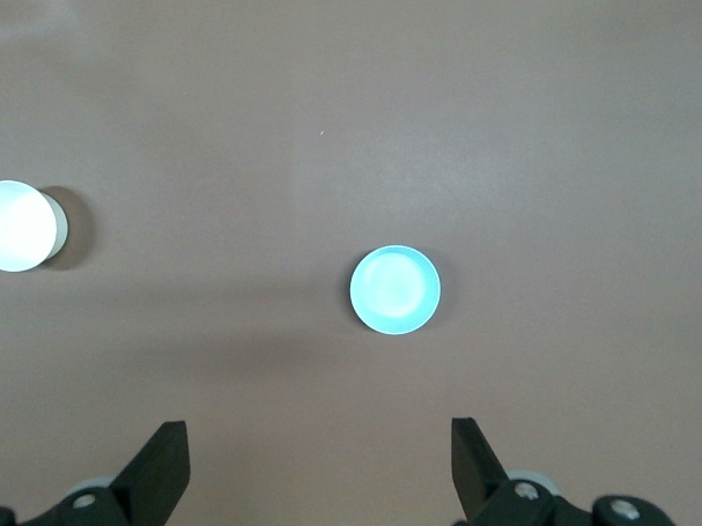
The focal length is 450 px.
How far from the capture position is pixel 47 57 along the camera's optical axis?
2.007 ft

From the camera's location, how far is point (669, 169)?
2.037 feet

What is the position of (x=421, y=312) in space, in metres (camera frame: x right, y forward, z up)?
(0.098, 0.622, -0.069)

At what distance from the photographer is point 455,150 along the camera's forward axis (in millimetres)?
621

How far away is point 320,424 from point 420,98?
0.488 metres

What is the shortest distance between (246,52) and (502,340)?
541 millimetres

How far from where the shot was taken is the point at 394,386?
65.4cm

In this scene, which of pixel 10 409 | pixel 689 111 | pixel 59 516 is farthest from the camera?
pixel 10 409

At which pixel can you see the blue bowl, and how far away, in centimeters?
(394, 289), 63.5 centimeters

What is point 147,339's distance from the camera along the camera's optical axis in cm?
64.9

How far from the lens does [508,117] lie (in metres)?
0.616

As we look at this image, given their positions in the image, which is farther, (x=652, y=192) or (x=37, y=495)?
(x=37, y=495)

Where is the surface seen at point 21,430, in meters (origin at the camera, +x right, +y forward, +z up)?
(-0.494, 0.663, -0.252)

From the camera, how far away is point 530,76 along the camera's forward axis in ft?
2.002

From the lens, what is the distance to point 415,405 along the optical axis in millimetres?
656

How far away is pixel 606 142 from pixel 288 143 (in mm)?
442

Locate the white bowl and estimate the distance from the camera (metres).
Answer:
[15,224], 0.609 metres

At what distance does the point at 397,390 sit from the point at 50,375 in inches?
20.22
